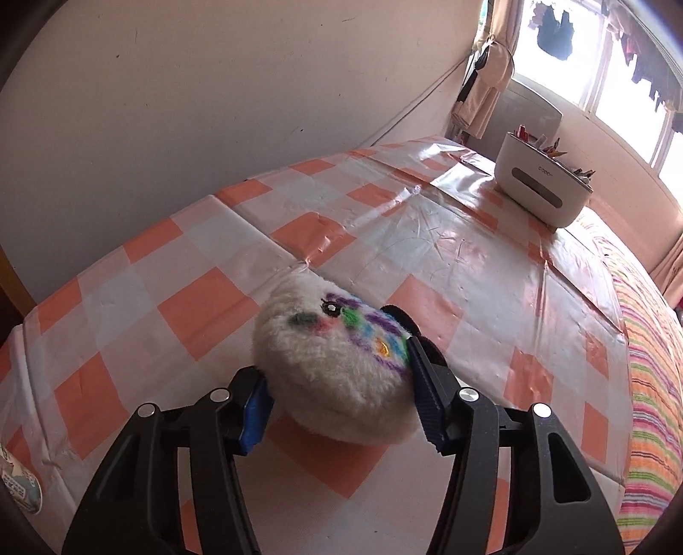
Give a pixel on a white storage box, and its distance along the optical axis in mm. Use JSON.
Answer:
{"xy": [541, 187], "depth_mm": 343}

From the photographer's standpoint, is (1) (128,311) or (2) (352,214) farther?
(2) (352,214)

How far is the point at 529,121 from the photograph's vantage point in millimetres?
1123

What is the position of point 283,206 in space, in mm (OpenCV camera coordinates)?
(-59, -74, 250)

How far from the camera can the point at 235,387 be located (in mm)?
83

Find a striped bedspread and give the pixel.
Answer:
[653, 384]

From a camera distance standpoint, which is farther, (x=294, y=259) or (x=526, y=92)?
(x=526, y=92)

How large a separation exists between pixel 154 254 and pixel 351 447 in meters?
0.20

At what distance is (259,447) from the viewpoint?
11.0cm

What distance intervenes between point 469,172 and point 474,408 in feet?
1.65

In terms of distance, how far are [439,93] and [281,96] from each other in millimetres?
788

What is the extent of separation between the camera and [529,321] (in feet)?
0.67

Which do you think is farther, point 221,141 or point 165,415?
point 221,141

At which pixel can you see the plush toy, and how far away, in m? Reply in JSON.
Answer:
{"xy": [337, 371], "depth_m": 0.091}

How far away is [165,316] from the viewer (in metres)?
0.15

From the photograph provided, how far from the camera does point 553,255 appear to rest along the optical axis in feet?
1.01

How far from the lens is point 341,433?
0.10 m

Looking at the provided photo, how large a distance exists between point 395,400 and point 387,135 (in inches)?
33.88

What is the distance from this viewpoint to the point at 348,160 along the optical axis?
0.36 meters

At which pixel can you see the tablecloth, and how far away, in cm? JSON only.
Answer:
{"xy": [179, 307], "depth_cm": 15.4}

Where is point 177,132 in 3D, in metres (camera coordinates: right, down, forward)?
(-0.260, -0.233, 0.304)
